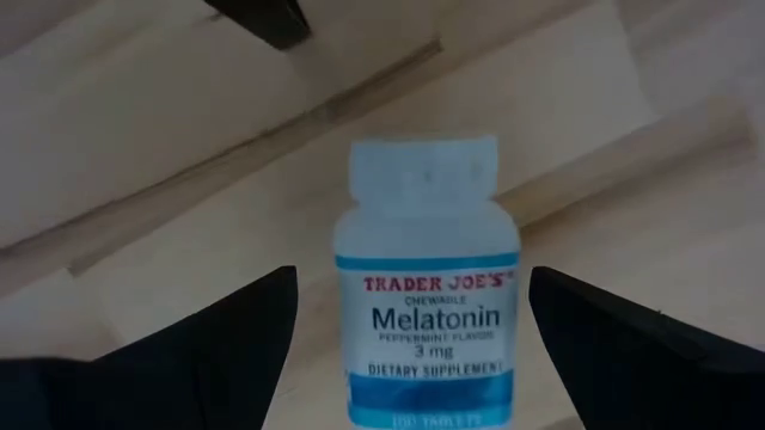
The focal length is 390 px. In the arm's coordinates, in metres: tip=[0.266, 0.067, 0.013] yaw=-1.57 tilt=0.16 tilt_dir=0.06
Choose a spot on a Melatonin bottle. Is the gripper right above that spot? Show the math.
Melatonin bottle: at (426, 281)
Spot straight below the gripper: (420, 286)
Gap right in the image ~ 0.000 m
Gap up in the image ~ 0.007 m
Image right, in the arm's axes = (cos(yaw), sin(yaw)) = (cos(-1.57), sin(-1.57)) = (0.001, -1.000)
Image up, in the arm's axes = (-sin(yaw), cos(yaw)) = (1.000, 0.001)
Move = gap right * image right + gap up * image up = 0.000 * (0.001, -1.000) + 0.007 * (1.000, 0.001) = (0.007, 0.000) m
Target = tip + move = (0.266, 0.067) + (0.007, 0.000) = (0.273, 0.067) m
Distance to move = sqrt(0.007**2 + 0.000**2) = 0.007 m
Lined up (within 0.02 m)? 0.007 < 0.02, so yes
